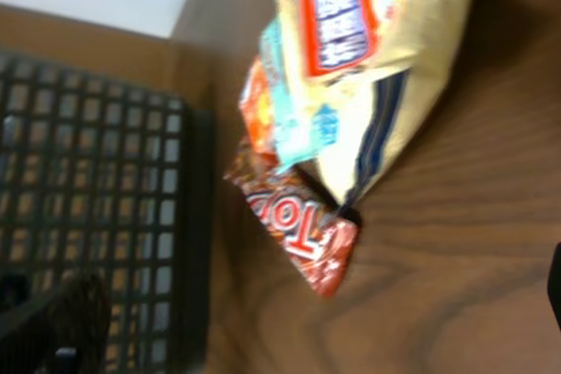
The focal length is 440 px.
**Distance of the packet at (313, 235) from the gripper fingertips? Answer in cm. Number only.**
17.6

